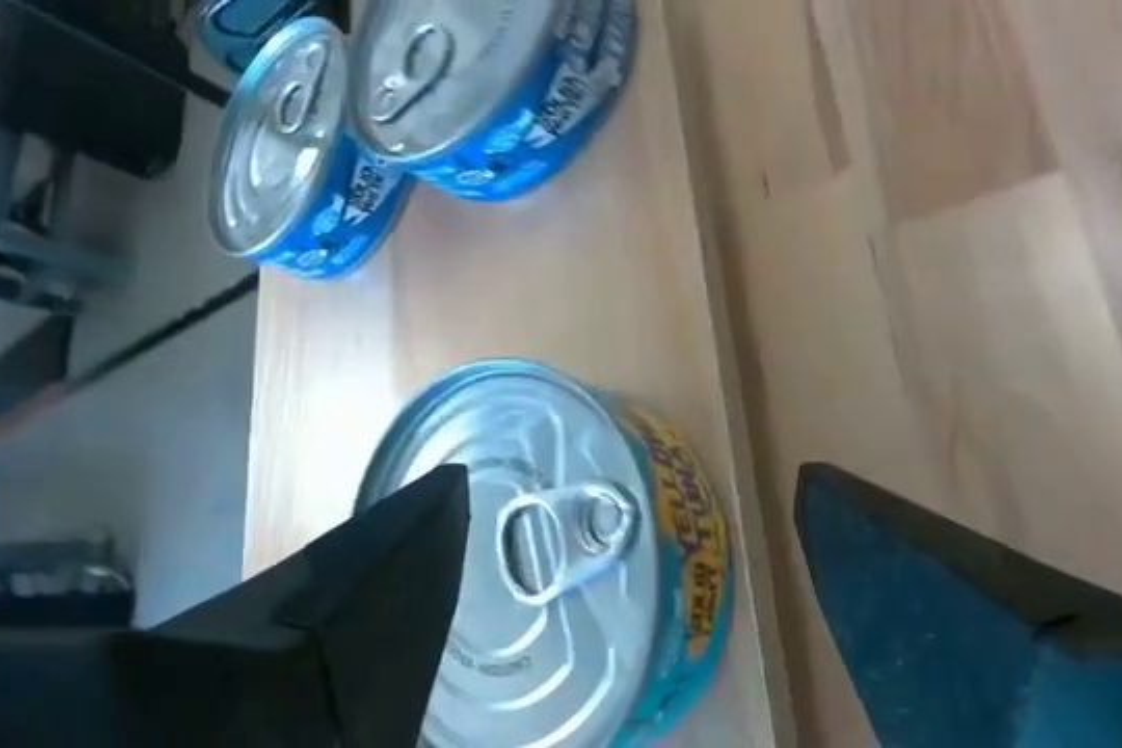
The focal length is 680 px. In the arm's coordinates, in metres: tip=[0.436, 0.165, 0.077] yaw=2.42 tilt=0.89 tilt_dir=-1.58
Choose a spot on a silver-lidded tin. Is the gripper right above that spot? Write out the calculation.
Silver-lidded tin: at (557, 562)
Spot straight below the gripper: (664, 501)
Gap right in the picture ~ -0.021 m
Gap up in the picture ~ -0.009 m
Picture right, in the arm's axes = (cos(yaw), sin(yaw)) = (cos(2.42), sin(2.42)) = (-0.751, 0.661)
Picture up, in the arm's axes = (-sin(yaw), cos(yaw)) = (-0.661, -0.751)
Move = gap right * picture right + gap up * picture up = -0.021 * (-0.751, 0.661) + (-0.009) * (-0.661, -0.751) = (0.022, -0.007) m
New position = tip + move = (0.436, 0.165) + (0.022, -0.007) = (0.458, 0.158) m
Distance to move = sqrt(0.022**2 + (-0.007)**2) = 0.023 m
Lined up (within 0.02 m)? 0.023 >= 0.02, so no
